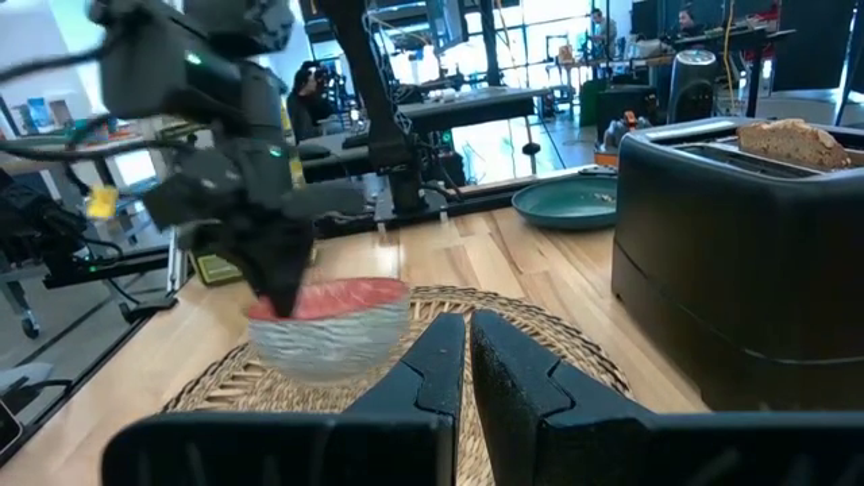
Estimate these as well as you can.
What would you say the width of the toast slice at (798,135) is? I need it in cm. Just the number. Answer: 2.9
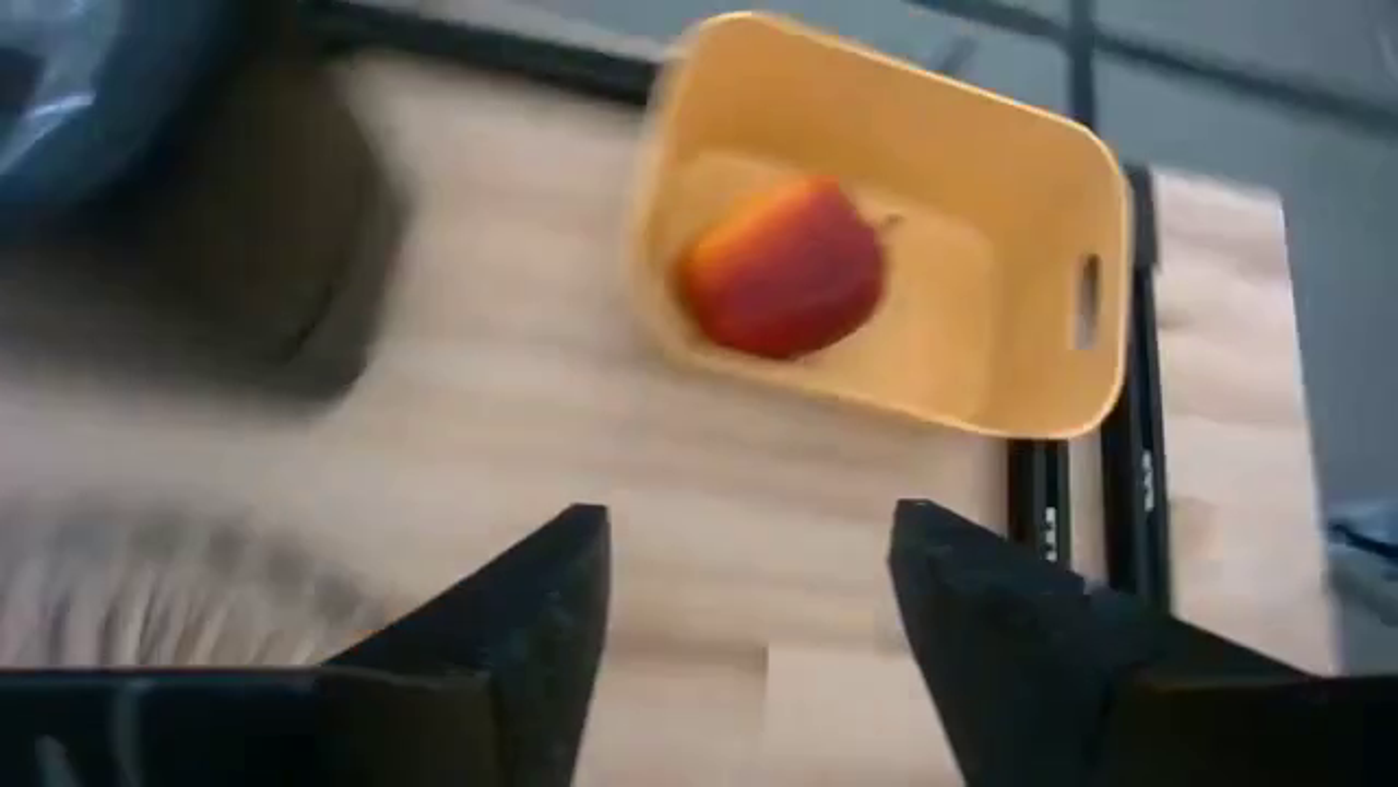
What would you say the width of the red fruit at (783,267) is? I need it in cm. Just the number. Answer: 8.1
